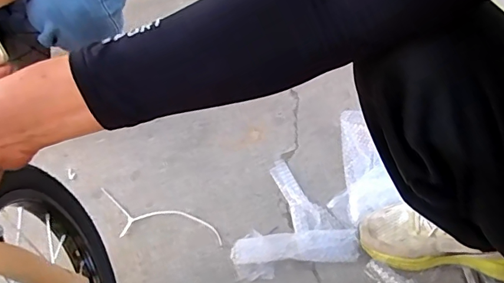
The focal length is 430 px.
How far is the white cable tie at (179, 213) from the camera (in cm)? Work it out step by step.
Edges: (100, 188), (222, 246)
Real size ≈ 23.5 cm
Size in the image = √((222 − 100)² + (246 − 188)²) = 135 px
Depth = focal length × real size / size in the image = 430 × 23.5 / 135 = 74.9 cm
